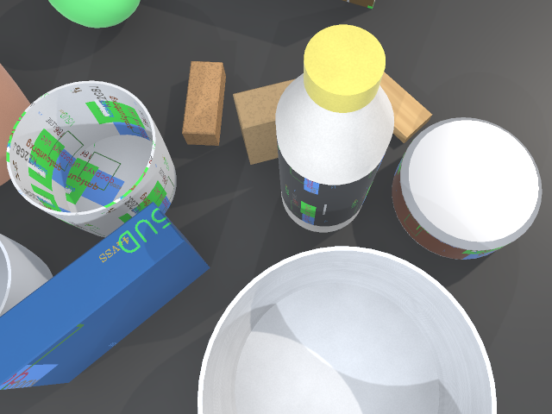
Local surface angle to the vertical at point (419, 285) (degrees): 3°
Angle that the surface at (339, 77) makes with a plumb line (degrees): 90°
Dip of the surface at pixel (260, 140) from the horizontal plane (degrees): 90°
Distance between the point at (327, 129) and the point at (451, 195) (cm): 11.9cm
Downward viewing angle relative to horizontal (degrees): 72°
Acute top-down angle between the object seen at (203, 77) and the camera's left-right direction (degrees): 87°
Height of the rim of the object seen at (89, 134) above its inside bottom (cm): 6.0cm
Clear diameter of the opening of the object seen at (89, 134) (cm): 7.6cm
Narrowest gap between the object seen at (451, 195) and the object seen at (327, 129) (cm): 1.8cm
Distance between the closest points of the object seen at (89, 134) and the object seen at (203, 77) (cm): 1.3cm
